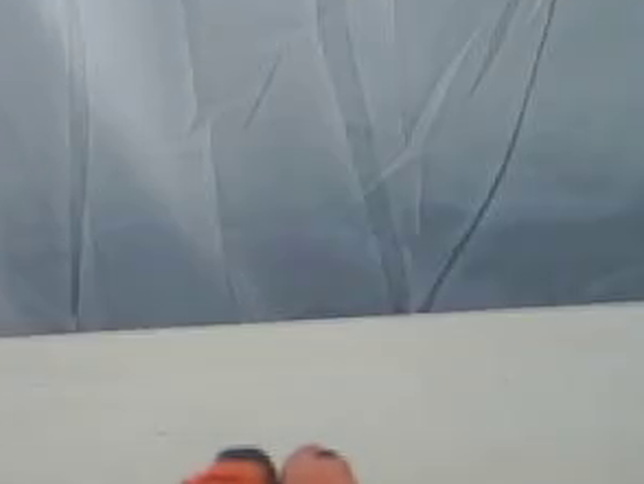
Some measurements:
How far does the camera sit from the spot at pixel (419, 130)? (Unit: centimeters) From the lens, the spot at pixel (419, 130) is about 83.9cm away.
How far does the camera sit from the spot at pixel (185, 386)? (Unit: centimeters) From the lens, the spot at pixel (185, 386) is about 66.4cm away.
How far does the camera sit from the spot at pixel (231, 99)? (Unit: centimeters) From the lens, the spot at pixel (231, 99) is about 81.6cm away.
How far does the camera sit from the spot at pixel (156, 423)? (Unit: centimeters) From the lens, the spot at pixel (156, 423) is about 62.6cm away.
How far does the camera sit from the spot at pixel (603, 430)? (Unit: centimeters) From the lens, the spot at pixel (603, 430) is about 61.5cm away.
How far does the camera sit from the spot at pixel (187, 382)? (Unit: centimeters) From the lens, the spot at pixel (187, 382) is about 66.9cm away.
